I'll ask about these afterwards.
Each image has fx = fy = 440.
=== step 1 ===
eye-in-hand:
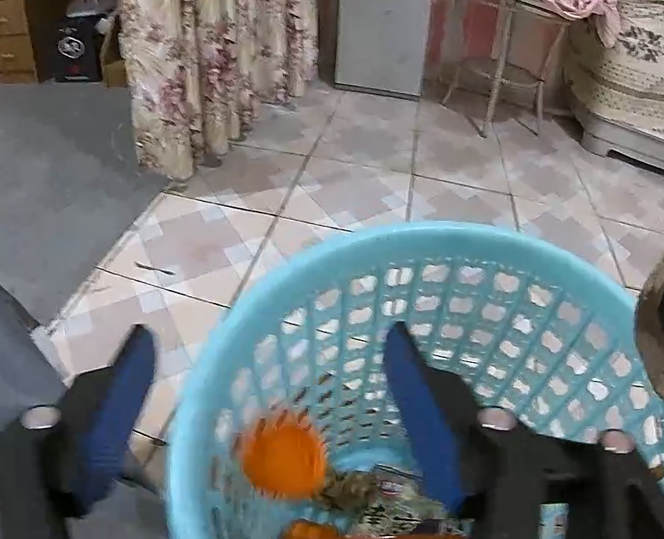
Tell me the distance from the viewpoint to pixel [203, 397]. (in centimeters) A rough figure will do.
Approximately 16 centimeters
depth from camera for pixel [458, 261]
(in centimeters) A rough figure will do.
Approximately 26 centimeters
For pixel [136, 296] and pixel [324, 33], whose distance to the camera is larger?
Pixel [324, 33]
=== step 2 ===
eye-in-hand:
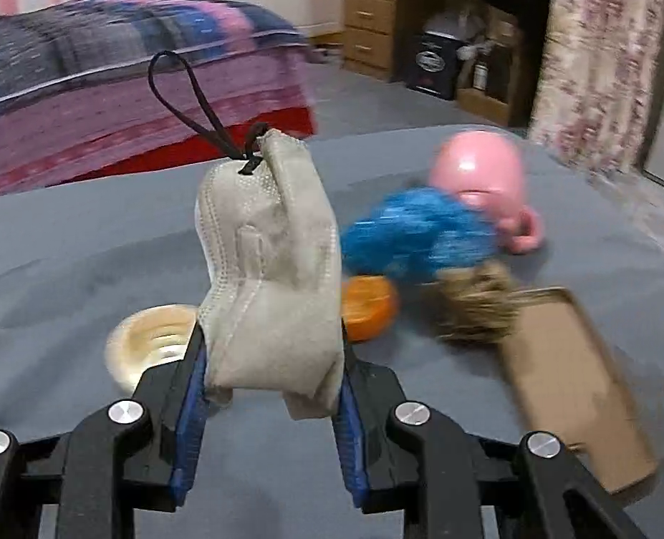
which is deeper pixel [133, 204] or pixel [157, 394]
Pixel [133, 204]
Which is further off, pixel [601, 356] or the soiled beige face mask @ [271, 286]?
Pixel [601, 356]
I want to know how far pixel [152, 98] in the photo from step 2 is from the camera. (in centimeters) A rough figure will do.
Approximately 96 centimeters
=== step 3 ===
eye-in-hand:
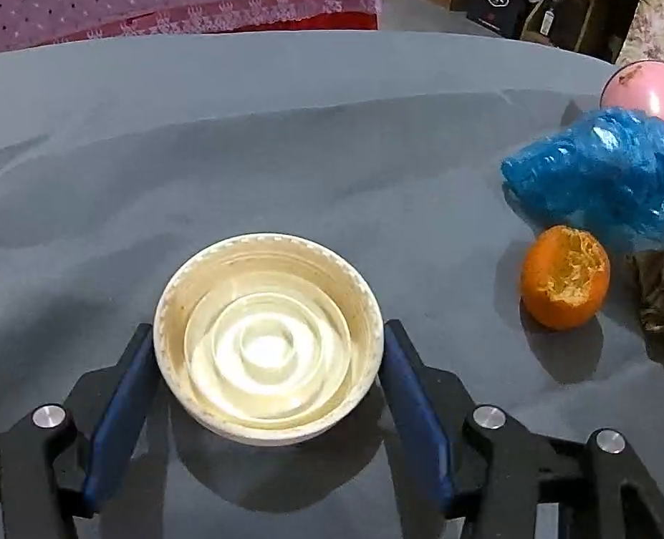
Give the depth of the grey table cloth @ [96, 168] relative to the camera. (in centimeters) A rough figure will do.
Approximately 16 centimeters
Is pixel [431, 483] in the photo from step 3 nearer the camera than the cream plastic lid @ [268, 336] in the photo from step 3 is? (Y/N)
Y
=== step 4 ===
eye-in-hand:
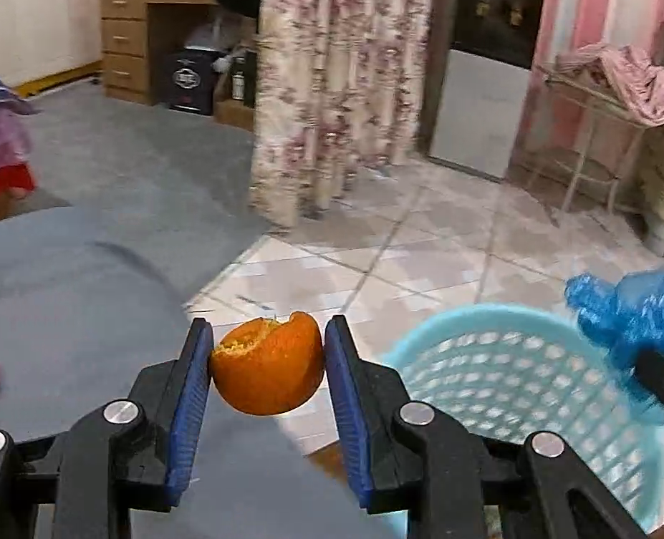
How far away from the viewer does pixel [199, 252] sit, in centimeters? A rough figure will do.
Approximately 118 centimeters
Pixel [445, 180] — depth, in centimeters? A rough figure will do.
Approximately 174 centimeters
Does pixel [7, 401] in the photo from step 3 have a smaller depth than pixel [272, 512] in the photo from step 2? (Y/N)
Y
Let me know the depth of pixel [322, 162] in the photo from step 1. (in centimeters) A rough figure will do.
Approximately 125 centimeters
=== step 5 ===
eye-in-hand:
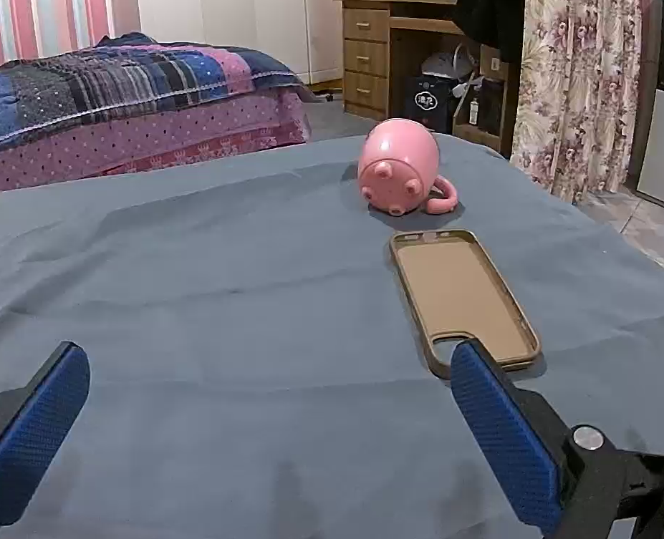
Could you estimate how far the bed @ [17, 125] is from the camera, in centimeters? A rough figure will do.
Approximately 86 centimeters
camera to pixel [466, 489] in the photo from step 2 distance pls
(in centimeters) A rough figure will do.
Approximately 6 centimeters
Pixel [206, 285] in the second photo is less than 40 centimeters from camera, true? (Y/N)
Y
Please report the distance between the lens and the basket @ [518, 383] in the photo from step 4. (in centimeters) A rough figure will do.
Approximately 40 centimeters
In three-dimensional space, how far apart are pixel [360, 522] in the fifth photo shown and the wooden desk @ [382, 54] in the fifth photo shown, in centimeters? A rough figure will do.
Approximately 247 centimeters
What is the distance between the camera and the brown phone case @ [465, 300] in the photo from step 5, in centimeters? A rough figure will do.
Approximately 30 centimeters
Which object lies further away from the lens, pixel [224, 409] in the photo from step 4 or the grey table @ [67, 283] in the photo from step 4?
The grey table @ [67, 283] in the photo from step 4
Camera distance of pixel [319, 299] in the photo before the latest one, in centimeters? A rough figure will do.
Approximately 110 centimeters
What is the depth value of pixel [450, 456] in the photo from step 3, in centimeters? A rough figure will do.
Approximately 7 centimeters
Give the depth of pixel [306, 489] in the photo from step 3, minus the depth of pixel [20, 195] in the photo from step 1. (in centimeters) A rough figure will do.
-93 centimeters
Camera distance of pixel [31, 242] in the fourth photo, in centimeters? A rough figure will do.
Approximately 35 centimeters
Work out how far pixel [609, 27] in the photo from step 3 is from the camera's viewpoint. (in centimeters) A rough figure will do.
Approximately 135 centimeters
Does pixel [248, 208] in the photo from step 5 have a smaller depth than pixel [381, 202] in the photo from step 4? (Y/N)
Y
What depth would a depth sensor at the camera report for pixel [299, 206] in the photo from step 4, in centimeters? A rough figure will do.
Approximately 122 centimeters
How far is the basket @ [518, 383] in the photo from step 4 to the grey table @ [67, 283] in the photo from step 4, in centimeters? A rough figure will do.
Approximately 42 centimeters
